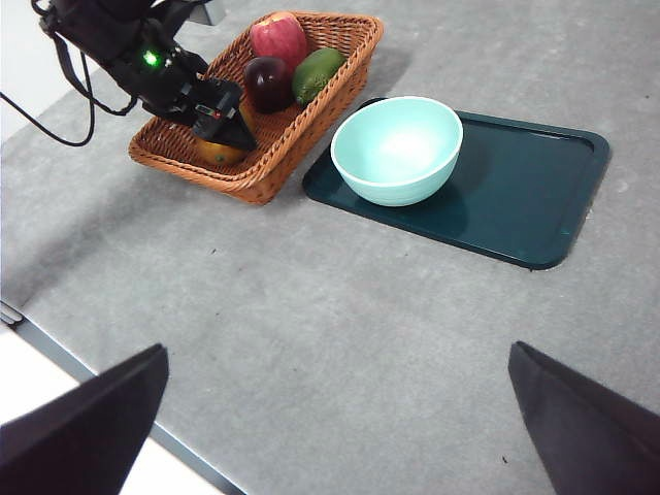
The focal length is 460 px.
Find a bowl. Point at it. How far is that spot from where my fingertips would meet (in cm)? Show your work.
Where the fingertips would meet: pixel (341, 358), depth: about 12.3 cm
Bowl: pixel (397, 149), depth: about 47.1 cm
Forward = object depth - fingertip depth = 47.1 - 12.3 = 34.8 cm
Right of the fingertips: about 5.9 cm
Down from the fingertips: about -12.8 cm
Straight-line distance = sqrt(forward^2 + right^2 + down^2) = sqrt(34.8^2 + 5.9^2 + (-12.8)^2) = 37.5 cm
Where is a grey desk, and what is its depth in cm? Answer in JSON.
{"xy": [309, 340], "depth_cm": 38.5}
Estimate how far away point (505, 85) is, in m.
0.520
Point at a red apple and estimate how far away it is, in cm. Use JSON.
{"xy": [279, 40], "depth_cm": 56.3}
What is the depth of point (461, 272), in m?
0.391
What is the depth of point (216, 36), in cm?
75.9
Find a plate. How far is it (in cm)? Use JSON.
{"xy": [515, 197], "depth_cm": 41.9}
